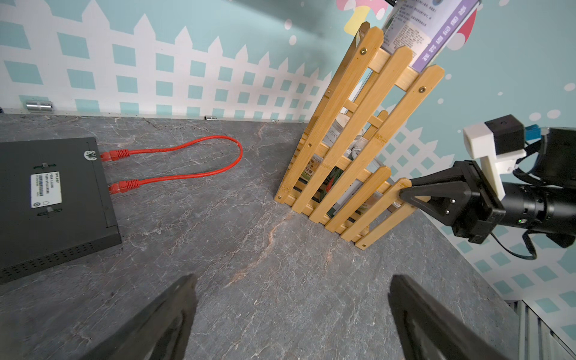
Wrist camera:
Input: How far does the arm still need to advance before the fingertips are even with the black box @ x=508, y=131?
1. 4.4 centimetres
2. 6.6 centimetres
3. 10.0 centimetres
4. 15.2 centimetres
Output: 4
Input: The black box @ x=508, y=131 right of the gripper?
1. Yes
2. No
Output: 1
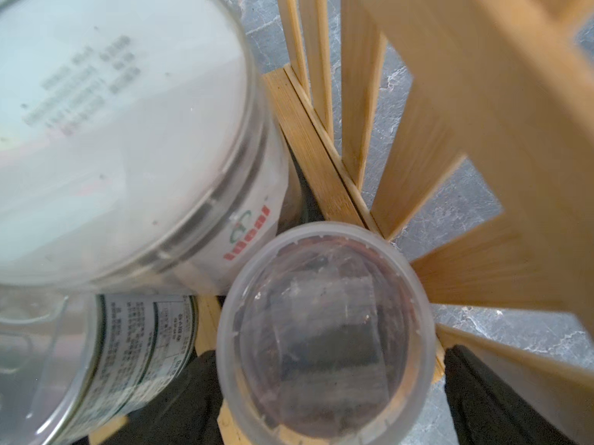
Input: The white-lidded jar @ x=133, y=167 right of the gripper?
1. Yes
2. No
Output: 2
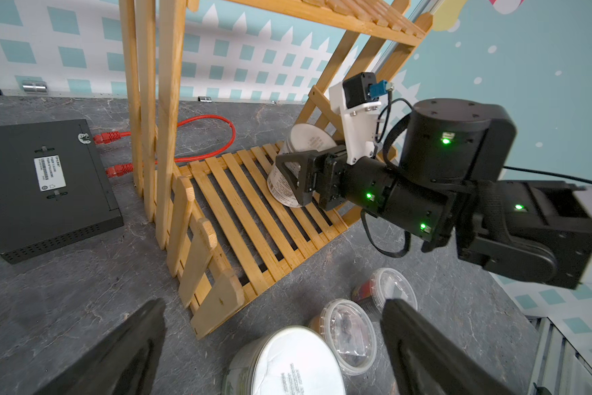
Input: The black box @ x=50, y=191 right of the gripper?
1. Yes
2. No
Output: 2
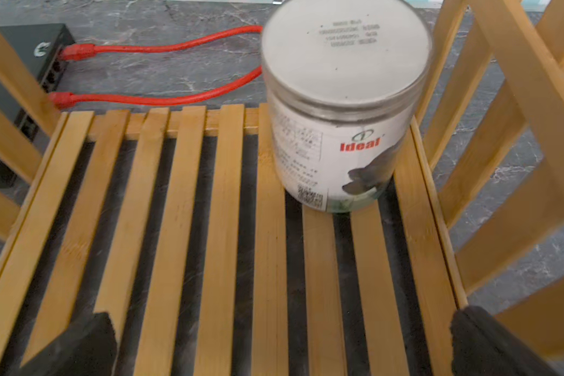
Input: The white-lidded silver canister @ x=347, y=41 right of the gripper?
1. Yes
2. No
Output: 1
